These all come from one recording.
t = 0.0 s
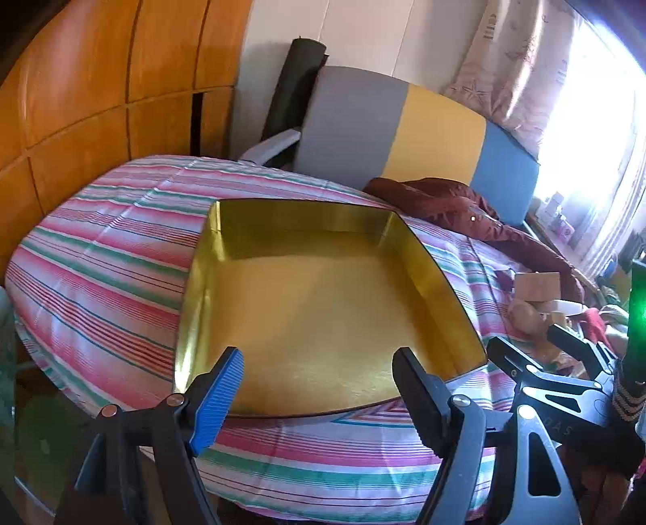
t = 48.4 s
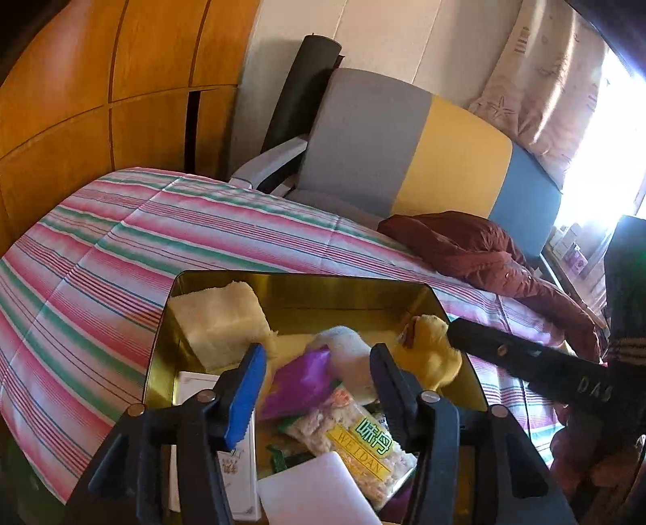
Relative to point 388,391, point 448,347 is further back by 73 mm.
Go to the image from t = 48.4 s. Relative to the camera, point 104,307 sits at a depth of 202 mm.
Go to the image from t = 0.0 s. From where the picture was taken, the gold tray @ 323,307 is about 278 mm away.
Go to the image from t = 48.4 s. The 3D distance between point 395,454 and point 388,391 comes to 106 mm.
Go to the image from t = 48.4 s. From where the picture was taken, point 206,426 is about 61 mm away.
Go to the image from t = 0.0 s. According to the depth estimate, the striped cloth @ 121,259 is 261 mm from the camera.
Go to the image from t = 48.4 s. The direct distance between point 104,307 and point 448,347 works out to 339 mm.
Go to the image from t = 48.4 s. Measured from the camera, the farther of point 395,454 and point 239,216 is point 239,216.
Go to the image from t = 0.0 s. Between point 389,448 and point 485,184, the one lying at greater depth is point 485,184.
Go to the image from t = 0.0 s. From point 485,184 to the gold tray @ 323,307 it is 1031 mm.
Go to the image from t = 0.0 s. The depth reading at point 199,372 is 192 mm.
